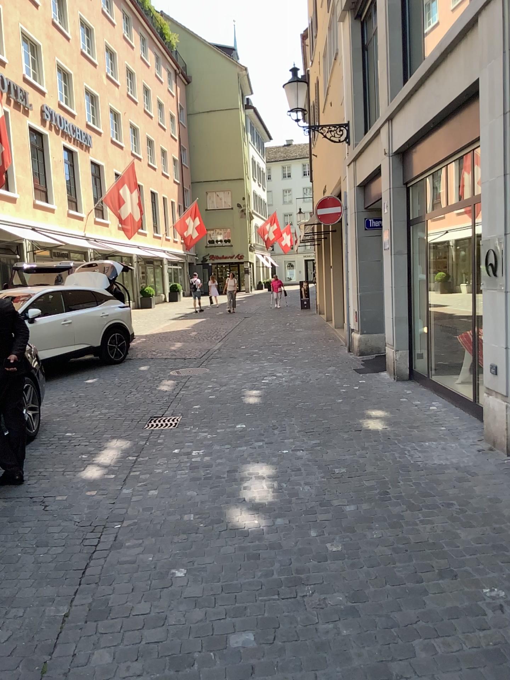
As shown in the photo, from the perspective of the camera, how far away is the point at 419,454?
4.71 meters

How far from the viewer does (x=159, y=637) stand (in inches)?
101

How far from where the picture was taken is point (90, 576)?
3119 mm

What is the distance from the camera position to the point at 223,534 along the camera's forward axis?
3537mm

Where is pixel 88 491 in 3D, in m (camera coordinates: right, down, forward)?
(-1.29, 1.18, 4.35)

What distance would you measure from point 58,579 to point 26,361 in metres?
2.34

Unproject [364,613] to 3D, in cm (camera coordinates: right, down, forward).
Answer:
(50, 127, 261)

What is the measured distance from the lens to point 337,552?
10.5 ft

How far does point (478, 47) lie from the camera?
14.9 ft

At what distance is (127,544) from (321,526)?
3.95 feet

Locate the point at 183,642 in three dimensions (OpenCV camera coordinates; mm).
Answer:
(-322, 1350, 2508)

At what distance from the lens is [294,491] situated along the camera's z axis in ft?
13.6

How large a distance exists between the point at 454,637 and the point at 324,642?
548 millimetres

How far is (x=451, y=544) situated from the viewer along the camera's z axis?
318 cm

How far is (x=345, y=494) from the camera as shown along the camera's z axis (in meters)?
4.02
